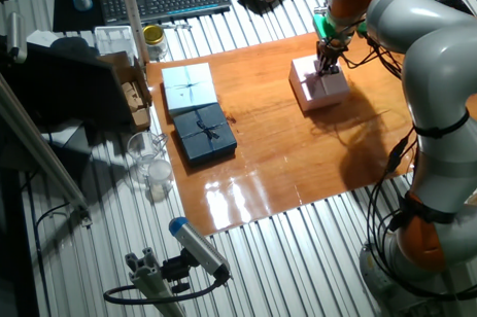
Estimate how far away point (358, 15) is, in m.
1.184
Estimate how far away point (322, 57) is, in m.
1.428
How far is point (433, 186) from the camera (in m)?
0.934
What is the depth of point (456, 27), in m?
0.874
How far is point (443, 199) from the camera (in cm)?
92.7
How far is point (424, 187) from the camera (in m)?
0.949
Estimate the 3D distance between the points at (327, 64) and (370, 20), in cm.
40.4
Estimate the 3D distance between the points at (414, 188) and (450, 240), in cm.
12.3
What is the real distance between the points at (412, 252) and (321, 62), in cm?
68.6
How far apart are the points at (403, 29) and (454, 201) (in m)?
0.361
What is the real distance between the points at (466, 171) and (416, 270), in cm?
24.1
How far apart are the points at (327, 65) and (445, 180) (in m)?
0.613
